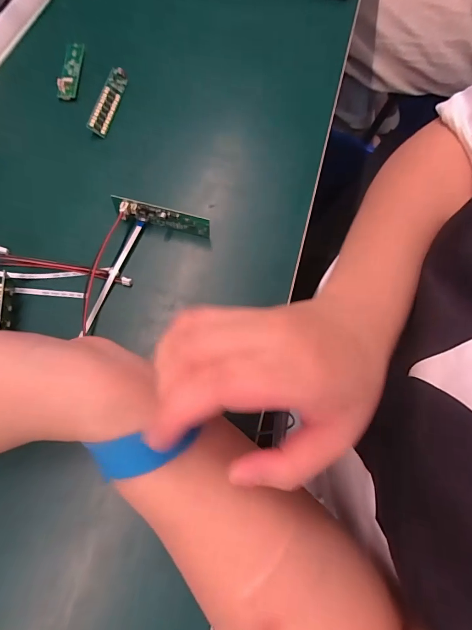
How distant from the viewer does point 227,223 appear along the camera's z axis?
12.21 inches

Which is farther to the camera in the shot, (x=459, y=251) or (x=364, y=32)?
(x=364, y=32)

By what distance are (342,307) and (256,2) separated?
1.422ft

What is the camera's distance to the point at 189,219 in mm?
286

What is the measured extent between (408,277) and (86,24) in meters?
0.438

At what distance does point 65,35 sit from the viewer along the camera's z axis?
38.1 centimetres

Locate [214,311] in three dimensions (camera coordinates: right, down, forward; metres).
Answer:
(-0.010, -0.002, 0.167)

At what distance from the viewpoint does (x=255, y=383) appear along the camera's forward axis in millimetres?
141

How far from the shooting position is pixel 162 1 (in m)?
0.404

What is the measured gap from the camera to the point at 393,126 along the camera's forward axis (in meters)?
1.084

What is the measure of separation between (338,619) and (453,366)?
125mm

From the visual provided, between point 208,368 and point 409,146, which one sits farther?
point 409,146

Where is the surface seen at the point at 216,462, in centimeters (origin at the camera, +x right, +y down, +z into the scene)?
(-0.8, 6.6, 15.5)

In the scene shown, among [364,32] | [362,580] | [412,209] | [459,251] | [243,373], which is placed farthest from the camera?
[364,32]

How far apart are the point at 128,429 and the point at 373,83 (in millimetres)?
904

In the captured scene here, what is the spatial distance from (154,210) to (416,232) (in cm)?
19.8

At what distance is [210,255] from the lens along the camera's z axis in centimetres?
30.2

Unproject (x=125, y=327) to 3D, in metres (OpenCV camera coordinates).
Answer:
(-0.084, 0.009, 0.266)

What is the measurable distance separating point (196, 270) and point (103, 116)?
184 millimetres

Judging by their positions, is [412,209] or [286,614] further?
[412,209]

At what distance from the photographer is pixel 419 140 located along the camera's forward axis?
11.38 inches

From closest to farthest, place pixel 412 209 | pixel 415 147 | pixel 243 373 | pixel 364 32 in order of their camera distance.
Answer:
1. pixel 243 373
2. pixel 412 209
3. pixel 415 147
4. pixel 364 32

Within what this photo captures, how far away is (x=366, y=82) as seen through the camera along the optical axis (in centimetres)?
76.9
